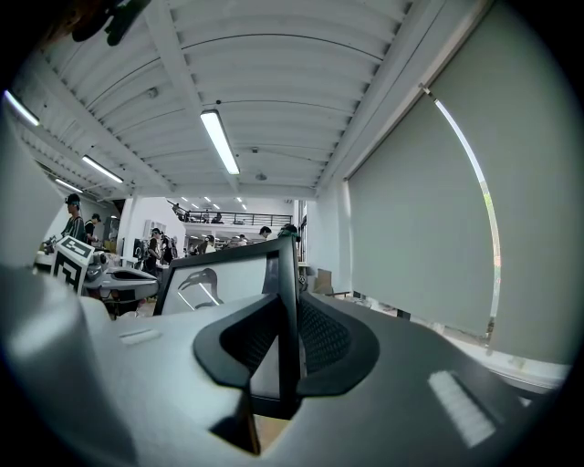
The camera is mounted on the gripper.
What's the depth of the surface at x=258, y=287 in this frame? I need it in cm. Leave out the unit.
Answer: 11.8
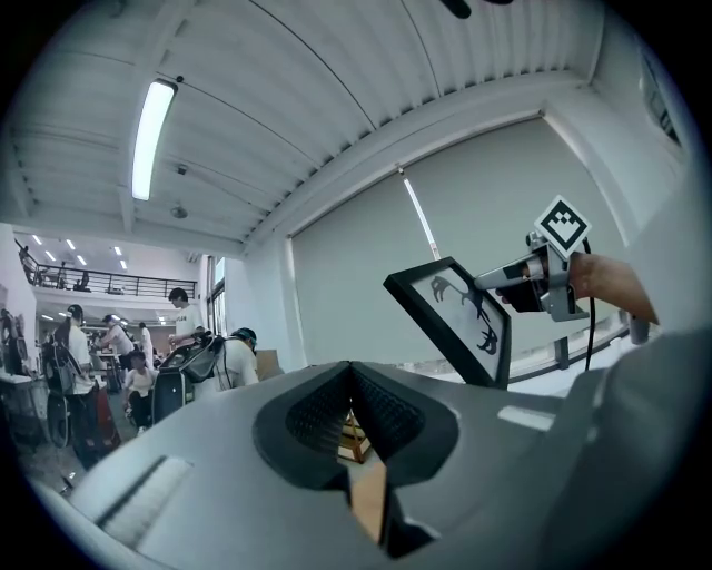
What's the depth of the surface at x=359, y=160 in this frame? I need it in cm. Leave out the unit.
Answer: 151.2
